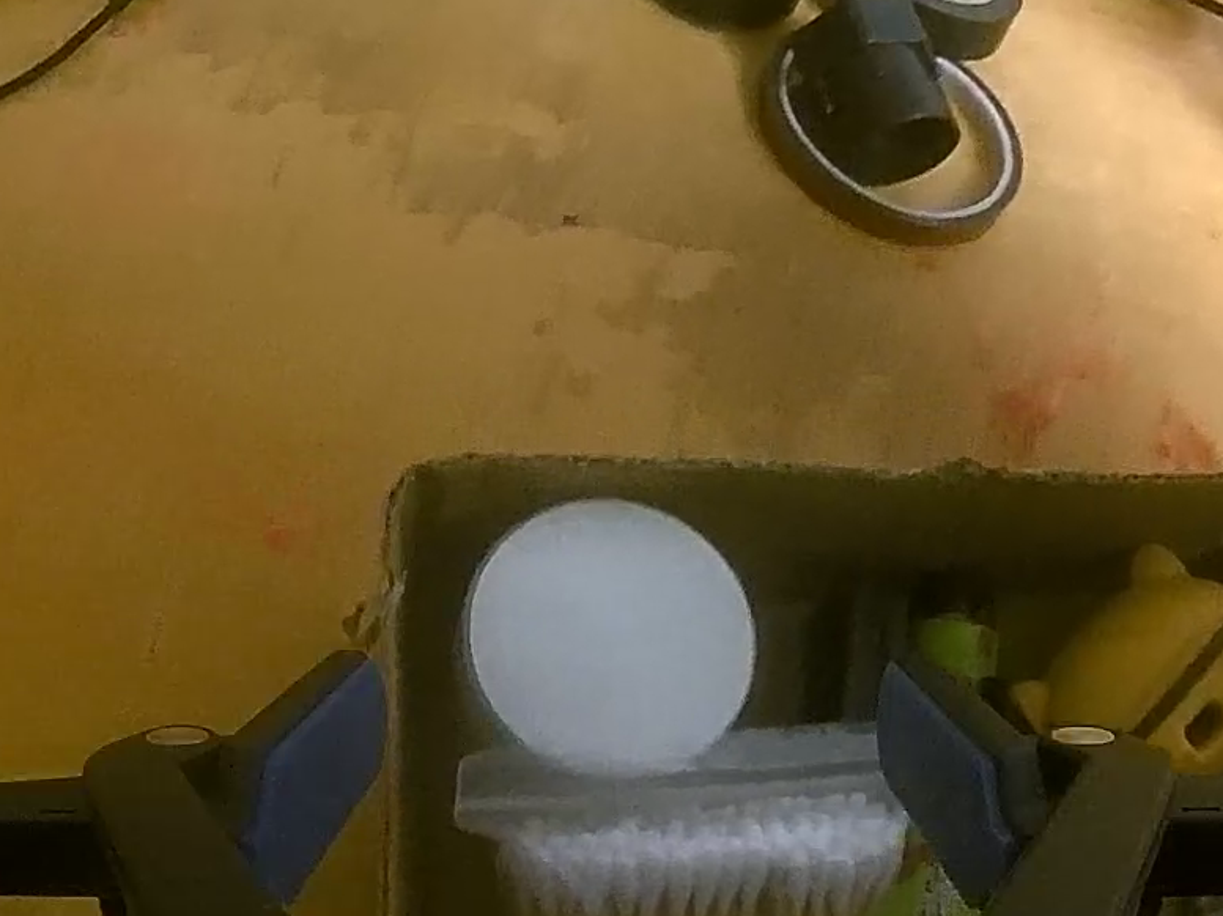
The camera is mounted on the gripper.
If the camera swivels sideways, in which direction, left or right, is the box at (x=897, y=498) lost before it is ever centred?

left

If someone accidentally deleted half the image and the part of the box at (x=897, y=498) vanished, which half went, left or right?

right

